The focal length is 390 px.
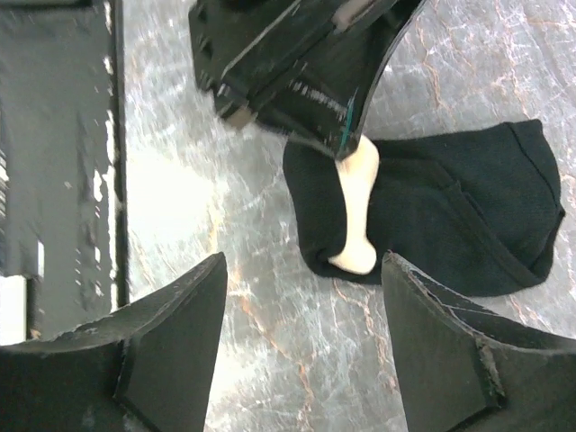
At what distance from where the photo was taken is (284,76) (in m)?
0.126

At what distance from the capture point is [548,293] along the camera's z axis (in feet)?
0.744

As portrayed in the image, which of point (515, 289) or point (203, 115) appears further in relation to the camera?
point (203, 115)

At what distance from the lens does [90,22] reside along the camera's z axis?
0.781ft

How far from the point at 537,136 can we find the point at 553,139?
31 millimetres

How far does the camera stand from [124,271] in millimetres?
220

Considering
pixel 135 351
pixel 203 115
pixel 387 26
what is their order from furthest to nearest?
pixel 203 115 → pixel 387 26 → pixel 135 351

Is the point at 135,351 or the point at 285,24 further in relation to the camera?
the point at 285,24

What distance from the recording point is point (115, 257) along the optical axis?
0.220 meters

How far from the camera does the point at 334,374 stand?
0.216 m

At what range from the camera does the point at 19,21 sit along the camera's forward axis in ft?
0.768

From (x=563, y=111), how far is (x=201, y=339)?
266 mm

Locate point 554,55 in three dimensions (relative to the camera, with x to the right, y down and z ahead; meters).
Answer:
(0.179, -0.108, 0.249)

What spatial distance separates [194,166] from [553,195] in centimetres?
20.6

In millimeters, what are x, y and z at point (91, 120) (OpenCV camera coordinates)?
(-113, -55, 230)

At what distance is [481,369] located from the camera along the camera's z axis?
63 mm

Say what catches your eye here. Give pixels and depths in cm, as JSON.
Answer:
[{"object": "black underwear", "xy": [460, 208], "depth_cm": 20.3}]

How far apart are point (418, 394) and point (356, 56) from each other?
4.66 inches
